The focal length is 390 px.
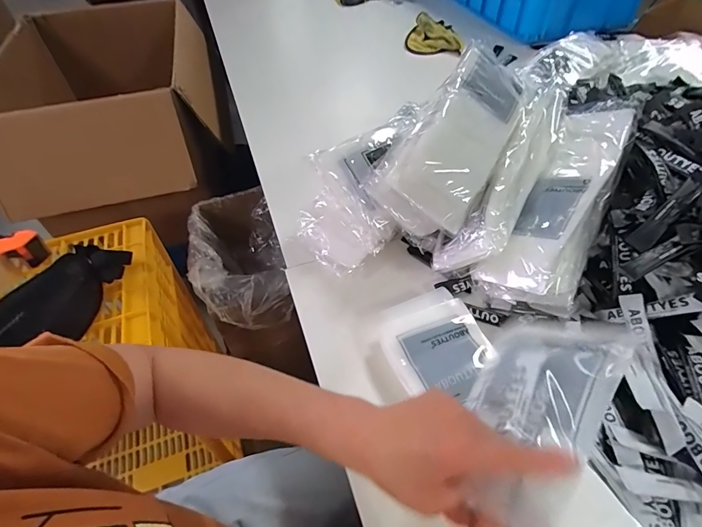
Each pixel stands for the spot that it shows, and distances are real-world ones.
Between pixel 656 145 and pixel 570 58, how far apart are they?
0.483 meters

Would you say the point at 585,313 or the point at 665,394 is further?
the point at 585,313

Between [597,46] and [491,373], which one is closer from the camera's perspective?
[491,373]

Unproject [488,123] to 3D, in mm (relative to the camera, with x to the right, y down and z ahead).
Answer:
(197, -200, 559)

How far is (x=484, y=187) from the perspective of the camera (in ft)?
1.736

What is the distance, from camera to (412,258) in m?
0.606

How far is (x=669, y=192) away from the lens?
0.471m

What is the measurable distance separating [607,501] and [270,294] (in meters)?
0.563

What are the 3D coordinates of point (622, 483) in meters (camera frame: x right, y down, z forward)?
(0.265, 0.214, 0.381)

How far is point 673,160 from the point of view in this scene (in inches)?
20.06

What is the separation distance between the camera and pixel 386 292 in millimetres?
574

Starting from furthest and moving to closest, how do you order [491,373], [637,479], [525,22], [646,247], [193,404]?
[525,22] → [646,247] → [637,479] → [491,373] → [193,404]

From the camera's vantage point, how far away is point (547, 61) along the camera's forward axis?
2.972 feet

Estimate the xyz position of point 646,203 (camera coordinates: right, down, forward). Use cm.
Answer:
(37.0, -7.5, 48.9)

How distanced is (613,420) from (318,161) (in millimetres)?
487

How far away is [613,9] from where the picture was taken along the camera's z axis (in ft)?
3.753

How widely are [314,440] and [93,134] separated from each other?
3.146 feet

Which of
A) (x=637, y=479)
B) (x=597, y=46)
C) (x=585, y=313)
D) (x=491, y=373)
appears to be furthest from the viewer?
(x=597, y=46)

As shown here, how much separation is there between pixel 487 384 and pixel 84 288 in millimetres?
654

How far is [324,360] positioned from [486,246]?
0.257 metres

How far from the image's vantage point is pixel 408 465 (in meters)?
0.266

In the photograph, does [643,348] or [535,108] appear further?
[535,108]

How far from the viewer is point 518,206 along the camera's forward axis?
1.737ft
